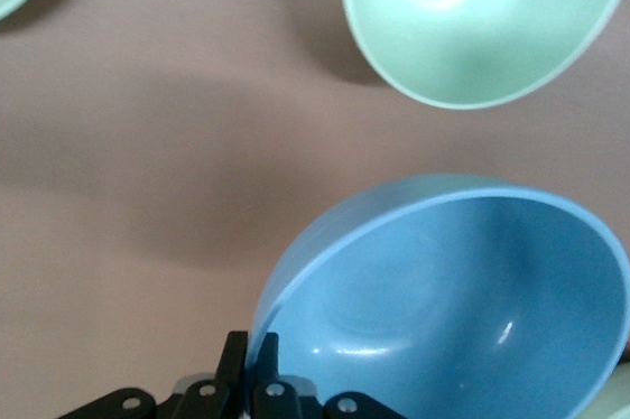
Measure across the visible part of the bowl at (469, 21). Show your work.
Actual span: about 12.7 cm
Edges: (349, 21), (605, 21)
Span in pixels = 605 - 349 = 256 px
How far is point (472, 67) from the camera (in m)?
0.243
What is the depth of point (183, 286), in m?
0.341
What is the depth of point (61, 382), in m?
0.385
